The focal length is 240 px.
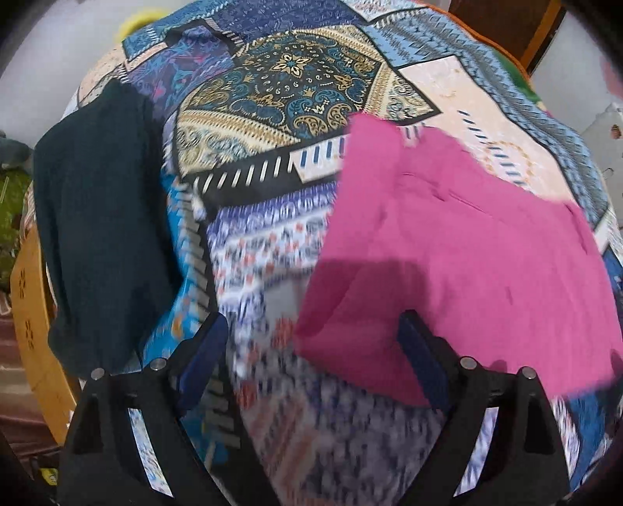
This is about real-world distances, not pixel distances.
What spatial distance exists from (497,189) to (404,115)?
0.370ft

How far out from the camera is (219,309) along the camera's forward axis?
0.128 meters

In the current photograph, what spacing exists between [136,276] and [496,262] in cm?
21.6

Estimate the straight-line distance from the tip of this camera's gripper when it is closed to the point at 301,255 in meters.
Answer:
0.033

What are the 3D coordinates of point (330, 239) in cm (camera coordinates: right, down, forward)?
(1.0, -0.6, 12.8)

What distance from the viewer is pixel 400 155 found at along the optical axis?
147 millimetres

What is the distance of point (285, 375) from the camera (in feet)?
0.326

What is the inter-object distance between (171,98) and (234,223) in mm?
317

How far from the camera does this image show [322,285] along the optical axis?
0.118 metres

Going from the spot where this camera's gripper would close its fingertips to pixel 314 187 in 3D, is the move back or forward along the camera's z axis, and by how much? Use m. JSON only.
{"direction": "forward", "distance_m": 0.030}

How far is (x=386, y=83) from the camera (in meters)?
0.193

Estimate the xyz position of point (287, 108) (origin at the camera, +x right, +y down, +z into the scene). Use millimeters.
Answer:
(-20, -115, 168)

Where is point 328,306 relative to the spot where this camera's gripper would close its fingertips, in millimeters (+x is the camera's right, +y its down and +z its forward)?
(8, -8, -17)

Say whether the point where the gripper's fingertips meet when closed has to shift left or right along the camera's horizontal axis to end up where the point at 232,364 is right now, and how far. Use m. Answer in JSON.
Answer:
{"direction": "left", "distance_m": 0.040}

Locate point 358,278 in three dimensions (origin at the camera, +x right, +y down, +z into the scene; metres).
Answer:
(0.023, 0.014, 0.117)

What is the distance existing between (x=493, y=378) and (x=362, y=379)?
0.057 metres

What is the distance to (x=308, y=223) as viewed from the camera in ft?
0.475

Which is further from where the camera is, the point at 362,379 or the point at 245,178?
the point at 245,178

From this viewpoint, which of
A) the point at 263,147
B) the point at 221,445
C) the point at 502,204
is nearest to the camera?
the point at 221,445

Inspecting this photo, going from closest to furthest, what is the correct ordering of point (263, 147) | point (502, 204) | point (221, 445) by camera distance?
point (221, 445), point (502, 204), point (263, 147)

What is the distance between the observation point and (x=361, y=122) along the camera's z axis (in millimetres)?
157

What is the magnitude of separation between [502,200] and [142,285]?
237 mm

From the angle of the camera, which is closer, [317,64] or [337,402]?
[337,402]

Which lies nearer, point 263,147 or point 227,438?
point 227,438

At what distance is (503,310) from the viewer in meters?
0.097

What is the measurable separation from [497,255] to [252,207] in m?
0.154

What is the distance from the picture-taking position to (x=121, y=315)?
122 mm
